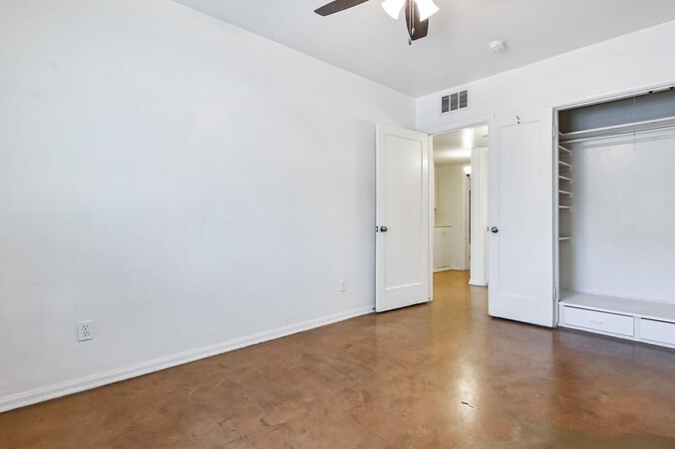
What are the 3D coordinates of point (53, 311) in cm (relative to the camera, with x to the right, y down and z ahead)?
(-174, 54, 238)

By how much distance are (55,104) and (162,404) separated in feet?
6.43

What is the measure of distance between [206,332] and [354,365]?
1.23 metres

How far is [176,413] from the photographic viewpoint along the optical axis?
2.12 metres

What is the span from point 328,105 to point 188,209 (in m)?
1.78

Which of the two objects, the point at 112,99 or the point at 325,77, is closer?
the point at 112,99

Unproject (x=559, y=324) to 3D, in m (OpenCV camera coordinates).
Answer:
(2.25, 1.01, 3.36)

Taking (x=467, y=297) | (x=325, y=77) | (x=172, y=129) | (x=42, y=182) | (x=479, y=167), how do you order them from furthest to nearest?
(x=479, y=167) → (x=467, y=297) → (x=325, y=77) → (x=172, y=129) → (x=42, y=182)

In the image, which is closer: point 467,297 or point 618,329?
point 618,329

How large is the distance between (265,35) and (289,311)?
8.35 ft

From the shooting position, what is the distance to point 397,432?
70.3 inches

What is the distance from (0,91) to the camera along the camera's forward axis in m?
2.24

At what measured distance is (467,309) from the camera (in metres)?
4.19

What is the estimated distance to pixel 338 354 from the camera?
114 inches

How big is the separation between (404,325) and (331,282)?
2.88 feet

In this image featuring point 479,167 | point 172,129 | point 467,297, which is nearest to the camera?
point 172,129

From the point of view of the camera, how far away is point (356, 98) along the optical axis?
4016 millimetres

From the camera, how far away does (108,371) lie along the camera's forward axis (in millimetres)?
2542

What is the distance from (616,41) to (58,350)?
4896 millimetres

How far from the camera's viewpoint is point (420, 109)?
466 cm

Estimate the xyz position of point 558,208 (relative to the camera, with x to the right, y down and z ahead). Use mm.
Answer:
(2341, -171, 3522)

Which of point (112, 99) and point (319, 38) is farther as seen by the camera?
point (319, 38)

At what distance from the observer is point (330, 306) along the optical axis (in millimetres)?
3759
